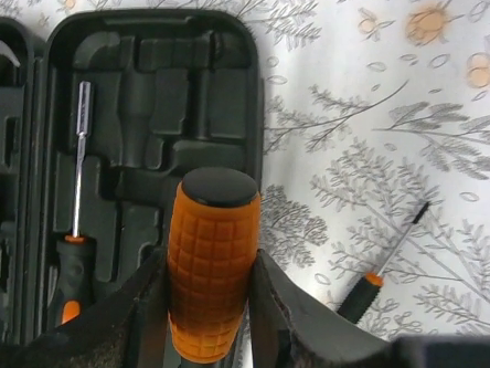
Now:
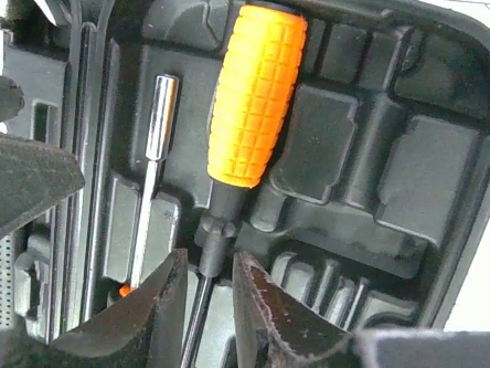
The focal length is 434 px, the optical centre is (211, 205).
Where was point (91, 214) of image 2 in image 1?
[43, 183]
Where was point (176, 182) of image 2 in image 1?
[97, 151]
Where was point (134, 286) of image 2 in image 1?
[76, 235]
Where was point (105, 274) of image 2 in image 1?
[54, 229]
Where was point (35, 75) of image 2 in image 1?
[7, 100]
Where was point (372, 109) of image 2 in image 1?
[199, 75]
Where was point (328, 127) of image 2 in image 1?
[175, 88]
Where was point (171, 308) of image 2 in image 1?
on the gripper
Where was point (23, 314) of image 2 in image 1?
out of view
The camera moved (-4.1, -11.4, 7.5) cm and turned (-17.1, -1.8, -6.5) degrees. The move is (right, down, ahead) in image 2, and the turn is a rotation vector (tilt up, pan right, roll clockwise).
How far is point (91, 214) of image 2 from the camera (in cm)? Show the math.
Match in image 1: (43, 183)
Lens distortion: small
With the camera's turn undone = (43, 183) rotated by (17.1, 1.8, 6.5) degrees = (59, 28)
Disparity in y = 28 - 214 = -186 px
Pixels from centre = 28 - 205 = -177 px
Depth = (focal length * move down - pixels from centre * move ahead) / disparity = (434 * (-11.4) - (-177) * 7.5) / (-186) = (-4947.6 - (-1327.5)) / (-186) = -3620.1 / (-186) = 19.5 cm
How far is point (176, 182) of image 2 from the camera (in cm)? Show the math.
Match in image 1: (97, 151)
Lens distortion: small
With the camera's turn undone = (97, 151) rotated by (17.1, 1.8, 6.5) degrees = (117, -2)
Disparity in y = -2 - 182 = -184 px
Pixels from centre = -2 - 205 = -207 px
Depth = (focal length * move down - pixels from centre * move ahead) / disparity = (434 * (-11.4) - (-207) * 7.5) / (-184) = (-4947.6 - (-1552.5)) / (-184) = -3395.1 / (-184) = 18.5 cm
